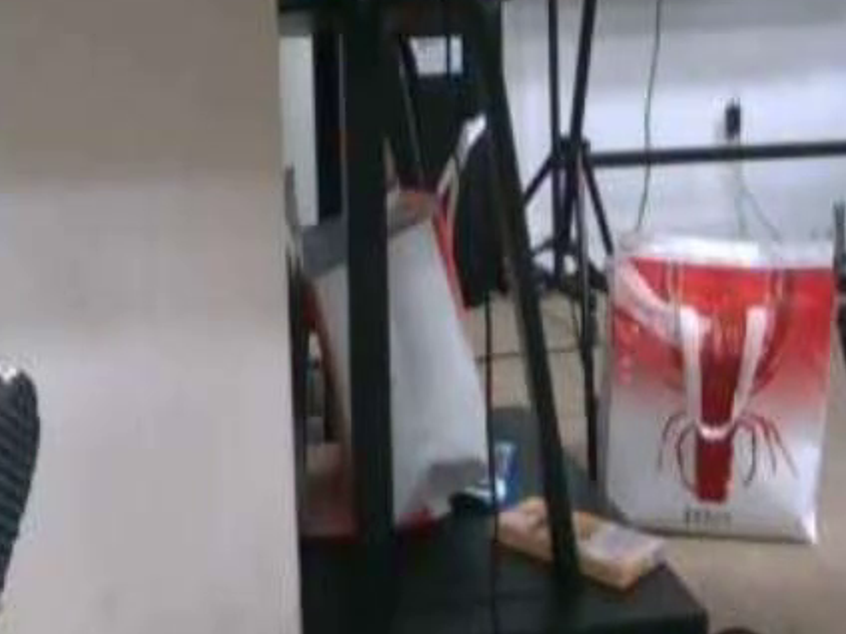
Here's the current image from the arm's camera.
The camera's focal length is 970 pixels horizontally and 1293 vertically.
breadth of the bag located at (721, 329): 0.29 meters
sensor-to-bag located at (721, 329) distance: 1.31 meters
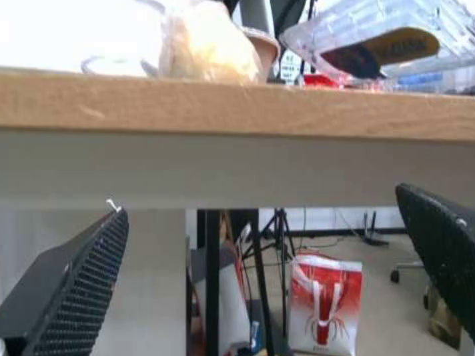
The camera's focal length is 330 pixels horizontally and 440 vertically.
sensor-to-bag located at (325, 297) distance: 1.35 meters
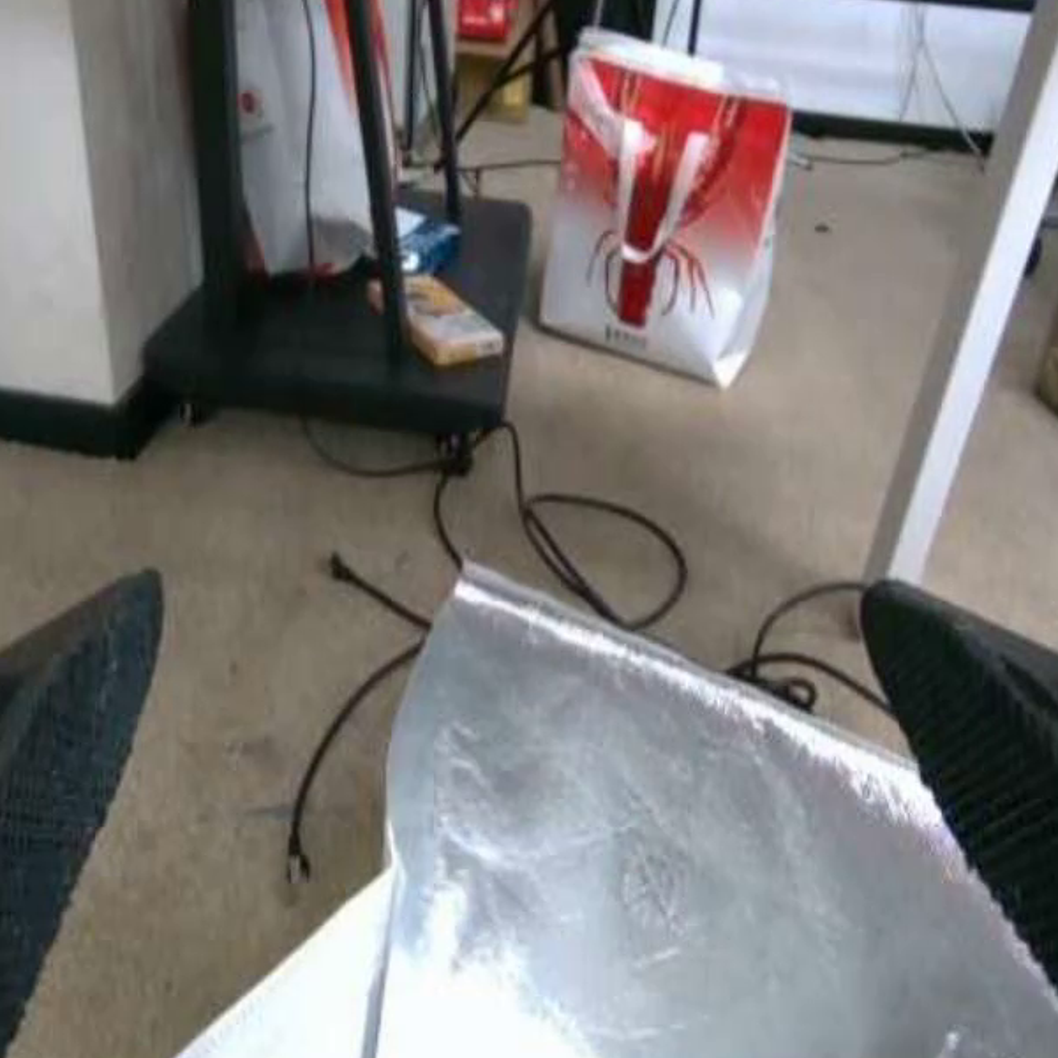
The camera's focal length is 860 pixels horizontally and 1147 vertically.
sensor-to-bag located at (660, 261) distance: 1.18 meters
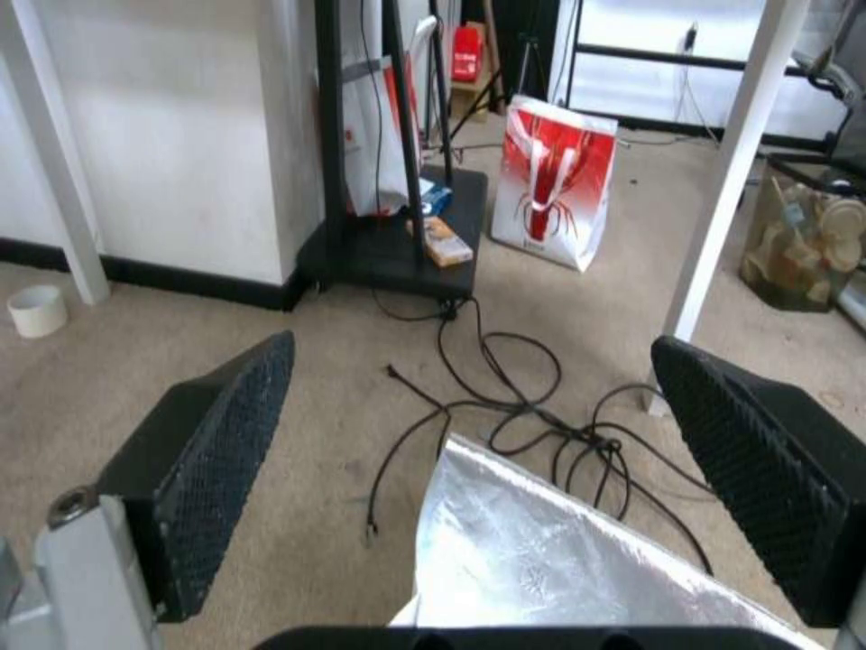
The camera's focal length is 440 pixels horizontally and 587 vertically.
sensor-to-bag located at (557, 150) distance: 1.17 meters
